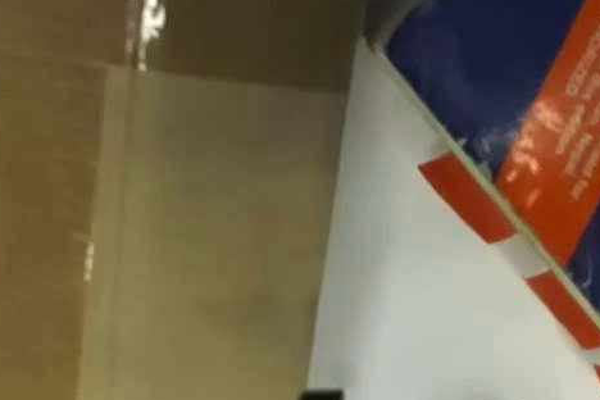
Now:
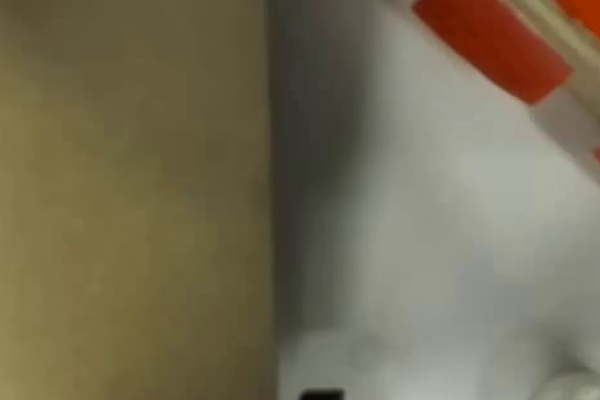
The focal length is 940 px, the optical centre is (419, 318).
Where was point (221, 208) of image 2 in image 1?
[286, 318]
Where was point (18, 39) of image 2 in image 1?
[184, 208]
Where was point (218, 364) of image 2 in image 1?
out of view
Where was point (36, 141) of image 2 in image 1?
[183, 268]
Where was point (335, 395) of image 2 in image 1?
on the gripper
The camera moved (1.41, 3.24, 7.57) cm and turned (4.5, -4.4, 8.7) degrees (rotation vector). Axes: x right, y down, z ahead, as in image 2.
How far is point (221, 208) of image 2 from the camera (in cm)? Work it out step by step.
Same point in image 1: (286, 318)
Lens distortion: small
Without the rotation = (286, 318) rotated by (-4.5, 4.4, -8.7) degrees = (365, 406)
Shift in y = 406 − 208 = 198 px
Pixels from centre = 406 − 318 = 88 px
Depth = (focal length × move down − pixels from centre × move ahead) / shift = (940 × 3.24 − 88 × 7.57) / 198 = (3045.6 − 666.16) / 198 = 2379.44 / 198 = 12.0 cm
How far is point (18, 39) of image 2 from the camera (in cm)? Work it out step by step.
Same point in image 1: (184, 208)
Lens distortion: small
Without the rotation = (184, 208) rotated by (-4.5, 4.4, -8.7) degrees = (252, 314)
Shift in y = 314 − 39 = 275 px
Pixels from centre = 314 − 318 = -4 px
Depth = (focal length × move down − pixels from centre × move ahead) / shift = (940 × 3.24 − (-4) × 7.57) / 275 = (3045.6 − (-30.28)) / 275 = 3075.88 / 275 = 11.2 cm
